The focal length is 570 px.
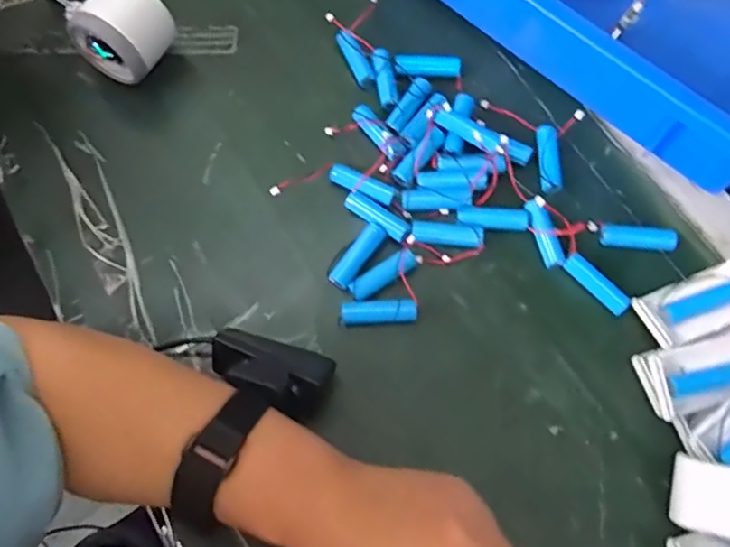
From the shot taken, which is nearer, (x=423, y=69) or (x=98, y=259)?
(x=98, y=259)

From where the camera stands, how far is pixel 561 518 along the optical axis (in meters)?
0.340

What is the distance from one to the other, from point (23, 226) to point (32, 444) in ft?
0.689

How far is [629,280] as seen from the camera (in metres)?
0.392

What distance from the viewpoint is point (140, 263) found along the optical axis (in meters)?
0.400

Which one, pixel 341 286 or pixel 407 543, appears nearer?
pixel 407 543

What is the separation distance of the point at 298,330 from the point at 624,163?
10.65 inches

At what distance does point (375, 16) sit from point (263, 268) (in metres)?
0.233

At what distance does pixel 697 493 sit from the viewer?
0.319 metres

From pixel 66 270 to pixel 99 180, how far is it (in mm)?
71

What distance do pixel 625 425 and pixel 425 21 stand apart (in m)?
0.344

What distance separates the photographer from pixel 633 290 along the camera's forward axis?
15.28 inches

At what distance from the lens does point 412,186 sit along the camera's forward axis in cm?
40.8

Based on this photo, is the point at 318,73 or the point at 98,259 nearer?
the point at 98,259

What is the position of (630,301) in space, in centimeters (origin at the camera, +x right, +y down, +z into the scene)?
(17.8, 1.9, 37.7)

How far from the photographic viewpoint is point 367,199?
40.7 cm

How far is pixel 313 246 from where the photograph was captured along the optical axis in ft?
1.314

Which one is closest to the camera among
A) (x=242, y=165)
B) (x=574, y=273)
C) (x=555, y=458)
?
(x=555, y=458)

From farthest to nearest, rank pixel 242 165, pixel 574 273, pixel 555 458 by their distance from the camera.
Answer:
pixel 242 165 → pixel 574 273 → pixel 555 458

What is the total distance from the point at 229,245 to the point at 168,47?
0.169 metres

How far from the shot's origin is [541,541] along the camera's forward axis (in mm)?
336

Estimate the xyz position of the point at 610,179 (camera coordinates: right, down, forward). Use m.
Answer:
(0.183, -0.070, 0.420)

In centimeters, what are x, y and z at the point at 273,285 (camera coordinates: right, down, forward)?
(-6.2, 0.8, 39.1)
